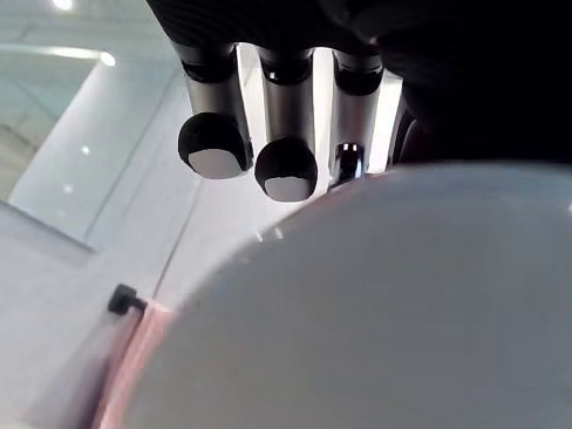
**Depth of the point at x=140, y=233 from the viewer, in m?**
0.826 m

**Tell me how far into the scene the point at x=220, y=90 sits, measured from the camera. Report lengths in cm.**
11.6 cm

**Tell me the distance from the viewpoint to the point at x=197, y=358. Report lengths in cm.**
6.4 cm

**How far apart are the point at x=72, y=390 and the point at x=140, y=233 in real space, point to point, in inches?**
12.8 in

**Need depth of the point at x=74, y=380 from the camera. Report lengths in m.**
0.685 m

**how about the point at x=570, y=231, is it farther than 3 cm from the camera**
yes

